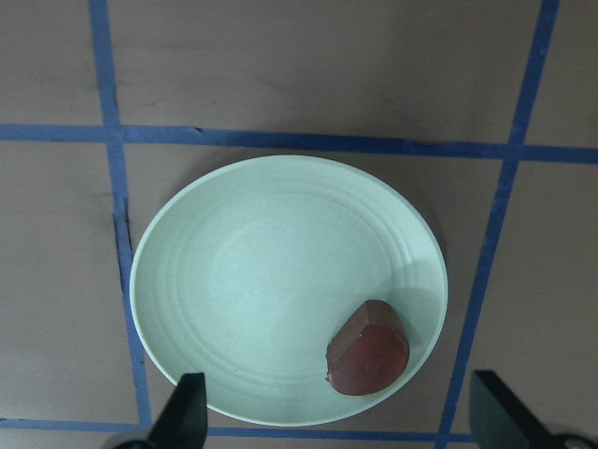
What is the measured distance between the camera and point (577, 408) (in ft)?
1.117

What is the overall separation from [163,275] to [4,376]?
0.575 feet

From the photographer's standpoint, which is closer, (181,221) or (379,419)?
(181,221)

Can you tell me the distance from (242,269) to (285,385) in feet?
0.326

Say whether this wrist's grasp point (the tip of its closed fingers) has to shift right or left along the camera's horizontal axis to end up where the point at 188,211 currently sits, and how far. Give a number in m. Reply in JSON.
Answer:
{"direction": "left", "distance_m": 0.081}

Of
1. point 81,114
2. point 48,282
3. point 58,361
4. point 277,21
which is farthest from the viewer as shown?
point 58,361

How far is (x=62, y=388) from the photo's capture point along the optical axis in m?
0.340

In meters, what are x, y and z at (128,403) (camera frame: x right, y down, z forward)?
(-0.140, 0.144, 0.345)

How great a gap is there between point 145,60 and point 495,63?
0.657 ft

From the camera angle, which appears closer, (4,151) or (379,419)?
(4,151)

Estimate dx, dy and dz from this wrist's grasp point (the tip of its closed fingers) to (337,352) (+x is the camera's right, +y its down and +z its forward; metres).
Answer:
(0.012, 0.029, 0.135)

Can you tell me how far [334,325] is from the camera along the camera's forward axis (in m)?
0.311

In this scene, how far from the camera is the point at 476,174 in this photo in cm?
27.0

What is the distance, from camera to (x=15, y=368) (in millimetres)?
333

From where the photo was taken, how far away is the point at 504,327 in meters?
0.313

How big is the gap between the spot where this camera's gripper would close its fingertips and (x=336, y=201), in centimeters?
13.5

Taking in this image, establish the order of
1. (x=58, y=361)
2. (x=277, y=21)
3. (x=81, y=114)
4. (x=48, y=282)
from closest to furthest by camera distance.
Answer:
(x=277, y=21), (x=81, y=114), (x=48, y=282), (x=58, y=361)

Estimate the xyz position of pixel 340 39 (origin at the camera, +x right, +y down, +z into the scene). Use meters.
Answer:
(0.021, -0.103, 0.242)

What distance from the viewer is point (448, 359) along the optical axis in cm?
32.5

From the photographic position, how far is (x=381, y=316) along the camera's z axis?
287 millimetres

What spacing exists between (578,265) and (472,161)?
109 mm

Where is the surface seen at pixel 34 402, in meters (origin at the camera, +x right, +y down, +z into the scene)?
(-0.216, 0.144, 0.346)

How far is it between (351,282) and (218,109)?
14.3 cm

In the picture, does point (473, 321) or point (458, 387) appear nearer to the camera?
point (473, 321)

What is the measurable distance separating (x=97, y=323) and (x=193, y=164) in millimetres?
145

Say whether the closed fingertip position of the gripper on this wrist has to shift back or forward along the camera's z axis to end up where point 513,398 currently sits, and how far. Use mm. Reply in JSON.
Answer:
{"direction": "back", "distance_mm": 36}

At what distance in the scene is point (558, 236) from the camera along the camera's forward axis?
0.285m
